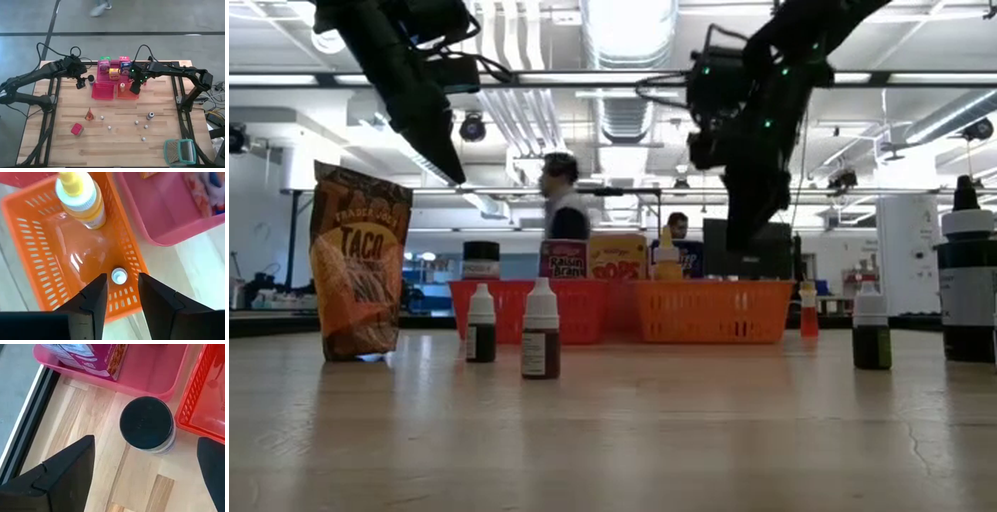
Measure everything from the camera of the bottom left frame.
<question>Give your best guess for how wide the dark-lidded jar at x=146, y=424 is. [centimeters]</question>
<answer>4.6</answer>
